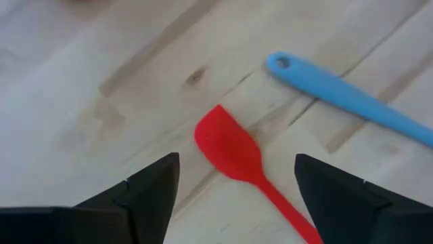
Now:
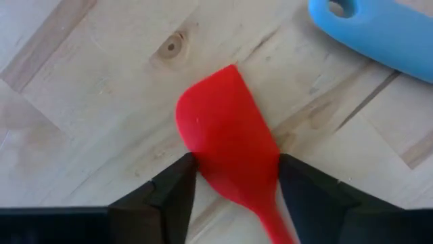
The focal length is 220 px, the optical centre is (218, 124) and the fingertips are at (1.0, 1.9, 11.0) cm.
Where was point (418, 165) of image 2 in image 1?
[337, 150]
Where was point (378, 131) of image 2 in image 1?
[310, 131]
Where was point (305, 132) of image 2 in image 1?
[267, 129]
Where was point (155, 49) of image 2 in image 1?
[186, 78]
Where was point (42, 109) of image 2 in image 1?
[117, 108]
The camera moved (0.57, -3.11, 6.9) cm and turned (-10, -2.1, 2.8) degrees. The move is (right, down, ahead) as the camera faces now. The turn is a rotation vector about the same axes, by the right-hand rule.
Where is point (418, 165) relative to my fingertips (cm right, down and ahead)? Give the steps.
Match in image 1: (337, 150)
Lens distortion: small
Corrected for the turn = (337, 150) rotated by (10, 2.1, -2.8) degrees = (347, 105)
Parallax in x = 347 - 418 = -71 px
Pixels from centre = 347 - 218 = 129 px
Depth = (focal length * move right - pixels from centre * move ahead) / parallax = (220 * 0.57 - 129 * 6.9) / (-71) = (125.4 - 890.1) / (-71) = -764.7 / (-71) = 10.8 cm
Right of the camera ~ 10.0 cm
Down from the camera ~ 2.0 cm
Offset = (right, down, depth) - fingertips = (10.0, 2.0, 10.8) - (1.0, 1.9, 11.0) = (9.0, 0.1, -0.2) cm
If I closed now, would that point be between the fingertips? no
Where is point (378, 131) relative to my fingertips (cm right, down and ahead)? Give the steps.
Match in image 1: (310, 131)
Lens distortion: small
Corrected for the turn = (310, 131) rotated by (10, 2.1, -2.8) degrees = (320, 87)
Parallax in x = 320 - 378 = -58 px
Pixels from centre = 320 - 218 = 102 px
Depth = (focal length * move right - pixels from centre * move ahead) / parallax = (220 * 0.57 - 102 * 6.9) / (-58) = (125.4 - 703.8) / (-58) = -578.4 / (-58) = 10.0 cm
Right of the camera = (x - centre x) * depth / focal length = (378 - 218) * 10.0 / 220 = 7.3 cm
Down from the camera = (y - centre y) * depth / focal length = (131 - 124) * 10.0 / 220 = 0.3 cm
Offset = (right, down, depth) - fingertips = (7.3, 0.3, 10.0) - (1.0, 1.9, 11.0) = (6.3, -1.6, -1.0) cm
If I closed now, would that point be between the fingertips? no
